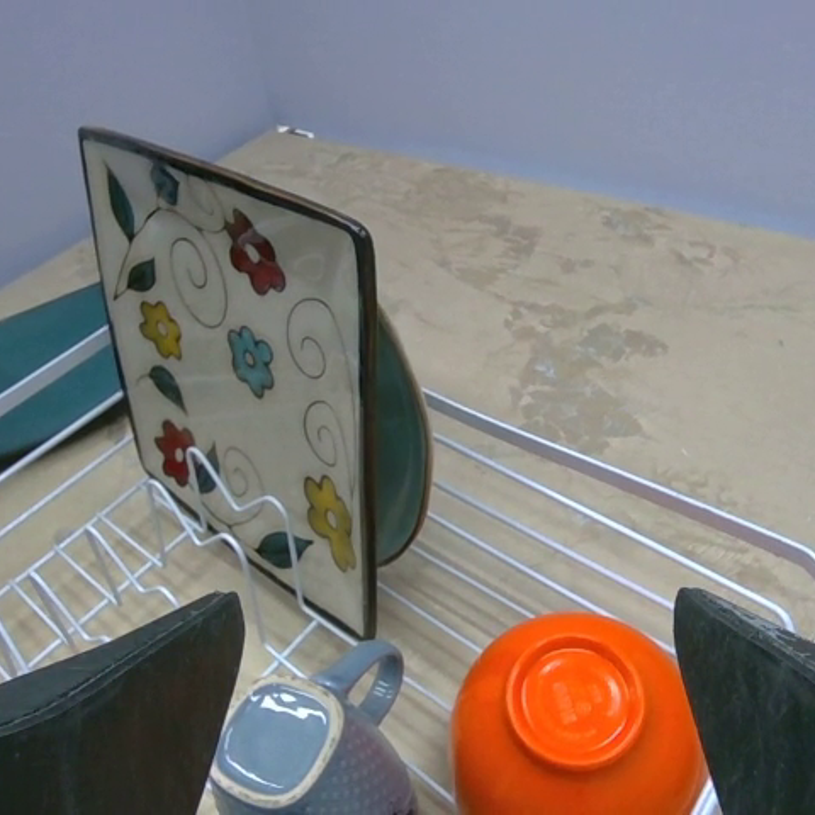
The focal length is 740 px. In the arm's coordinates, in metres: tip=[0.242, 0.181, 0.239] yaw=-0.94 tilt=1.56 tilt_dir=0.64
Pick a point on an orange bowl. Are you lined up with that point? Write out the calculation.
Orange bowl: at (574, 729)
Where the gripper would land if lowered vertically: below the picture
Error right in the picture ≈ 0.024 m
Error up in the picture ≈ 0.035 m
Picture right, in the arm's axes = (cos(yaw), sin(yaw)) = (cos(-0.94), sin(-0.94)) = (0.590, -0.808)
Picture up, in the arm's axes = (-sin(yaw), cos(yaw)) = (0.808, 0.590)
Move = error right × picture right + error up × picture up = 0.024 × (0.590, -0.808) + 0.035 × (0.808, 0.590) = (0.042, 0.001) m
Target = tip + move = (0.242, 0.181) + (0.042, 0.001) = (0.284, 0.182) m
Length of the move = √(0.042² + 0.001²) = 0.042 m
Lined up (within 0.02 m)? 0.042 ≥ 0.02, so no
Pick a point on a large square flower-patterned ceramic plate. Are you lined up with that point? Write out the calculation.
Large square flower-patterned ceramic plate: at (238, 287)
Where the gripper would land if lowered vertically: below the picture
Error right in the picture ≈ -0.105 m
Error up in the picture ≈ 0.202 m
Picture right, in the arm's axes = (cos(yaw), sin(yaw)) = (cos(-0.94), sin(-0.94)) = (0.590, -0.808)
Picture up, in the arm's axes = (-sin(yaw), cos(yaw)) = (0.808, 0.590)
Move = error right × picture right + error up × picture up = -0.105 × (0.590, -0.808) + 0.202 × (0.808, 0.590) = (0.101, 0.204) m
Target = tip + move = (0.242, 0.181) + (0.101, 0.204) = (0.343, 0.385) m
Length of the move = √(0.101² + 0.204²) = 0.228 m
Lined up (within 0.02 m)? 0.228 ≥ 0.02, so no
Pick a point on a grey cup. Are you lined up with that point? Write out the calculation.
Grey cup: at (309, 759)
Where the gripper would land if lowered vertically: below the picture
Error right in the picture ≈ -0.063 m
Error up in the picture ≈ 0.017 m
Picture right, in the arm's axes = (cos(yaw), sin(yaw)) = (cos(-0.94), sin(-0.94)) = (0.590, -0.808)
Picture up, in the arm's axes = (-sin(yaw), cos(yaw)) = (0.808, 0.590)
Move = error right × picture right + error up × picture up = -0.063 × (0.590, -0.808) + 0.017 × (0.808, 0.590) = (-0.023, 0.061) m
Target = tip + move = (0.242, 0.181) + (-0.023, 0.061) = (0.219, 0.242) m
Length of the move = √((-0.023)² + 0.061²) = 0.065 m
Lined up (within 0.02 m)? 0.065 ≥ 0.02, so no
